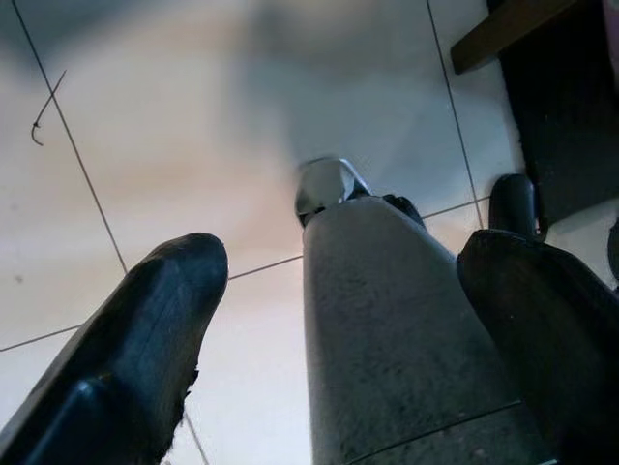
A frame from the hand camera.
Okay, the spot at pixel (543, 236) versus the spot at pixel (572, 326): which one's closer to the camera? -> The spot at pixel (572, 326).
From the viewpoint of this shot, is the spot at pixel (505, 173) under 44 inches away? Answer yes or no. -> Yes.
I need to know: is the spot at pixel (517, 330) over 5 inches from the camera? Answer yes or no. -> No.
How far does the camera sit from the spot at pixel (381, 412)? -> Around 3.6 inches.
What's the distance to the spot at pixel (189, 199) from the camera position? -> Around 23.6 inches.
